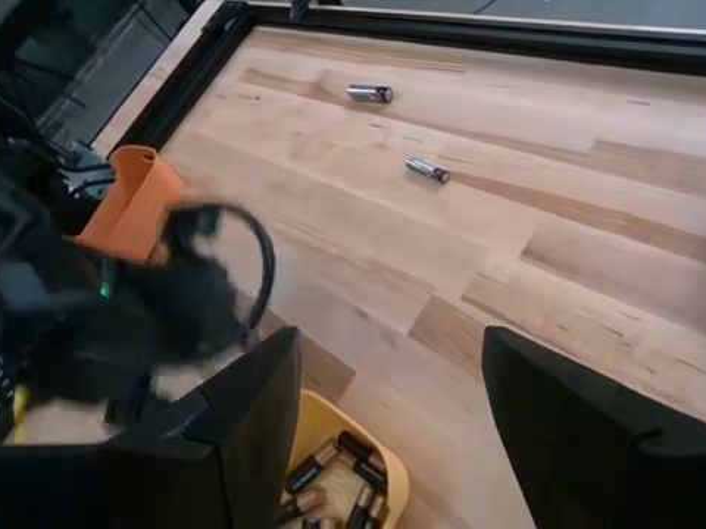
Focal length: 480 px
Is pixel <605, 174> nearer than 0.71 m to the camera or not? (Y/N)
Y
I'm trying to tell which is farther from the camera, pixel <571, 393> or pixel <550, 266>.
pixel <550, 266>
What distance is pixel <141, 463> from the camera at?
0.041 m
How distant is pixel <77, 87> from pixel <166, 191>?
3.402 m
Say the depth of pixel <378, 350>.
0.375 m
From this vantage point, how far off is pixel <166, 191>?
0.551 m
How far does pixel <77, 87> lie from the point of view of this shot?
3.274 m
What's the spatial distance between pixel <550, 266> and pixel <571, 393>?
0.292 m
